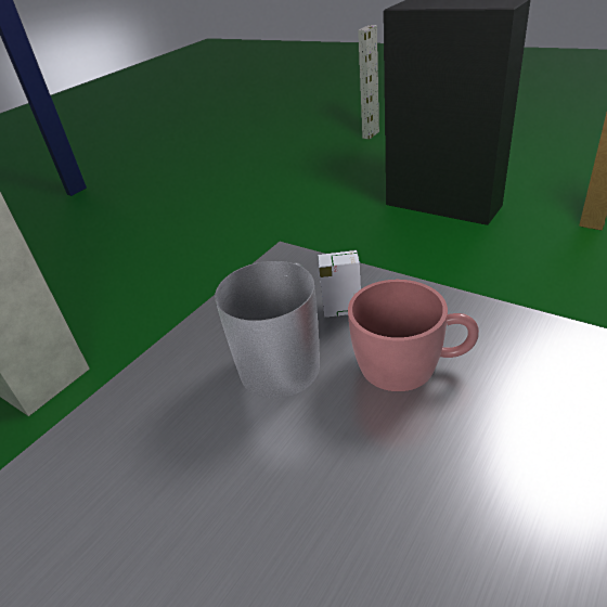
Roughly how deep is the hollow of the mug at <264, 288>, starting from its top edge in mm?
98 mm

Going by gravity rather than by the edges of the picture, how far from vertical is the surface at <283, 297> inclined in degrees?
2°

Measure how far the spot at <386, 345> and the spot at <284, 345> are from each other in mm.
90 mm

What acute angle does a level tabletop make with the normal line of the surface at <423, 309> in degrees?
3°

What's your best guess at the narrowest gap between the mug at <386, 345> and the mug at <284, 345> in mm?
29 mm

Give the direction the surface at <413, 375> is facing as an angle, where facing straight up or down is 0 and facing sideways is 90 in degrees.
81°

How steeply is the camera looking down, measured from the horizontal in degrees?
37°

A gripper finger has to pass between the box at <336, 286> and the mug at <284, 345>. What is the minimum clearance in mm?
14 mm

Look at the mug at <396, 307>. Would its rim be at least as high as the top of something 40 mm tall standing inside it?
Yes

